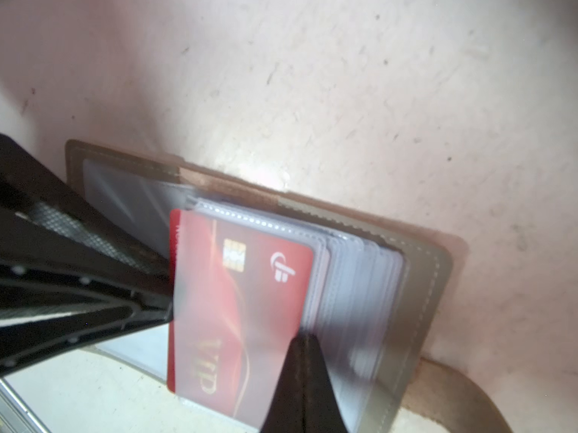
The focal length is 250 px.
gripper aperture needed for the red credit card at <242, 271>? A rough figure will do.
49 mm wide.

